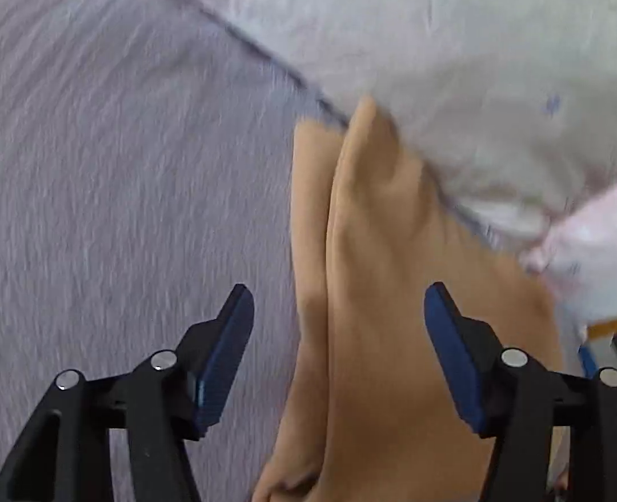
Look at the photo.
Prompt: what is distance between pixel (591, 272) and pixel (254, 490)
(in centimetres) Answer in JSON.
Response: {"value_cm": 56.6}

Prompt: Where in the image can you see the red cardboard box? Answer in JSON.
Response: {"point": null}

